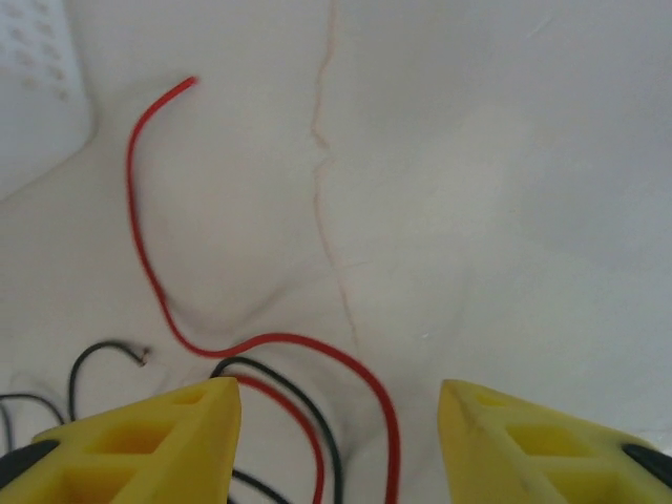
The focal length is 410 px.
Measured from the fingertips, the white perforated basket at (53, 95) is 185 mm away.
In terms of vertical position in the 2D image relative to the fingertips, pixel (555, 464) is further down.
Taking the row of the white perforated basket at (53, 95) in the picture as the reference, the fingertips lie below it.
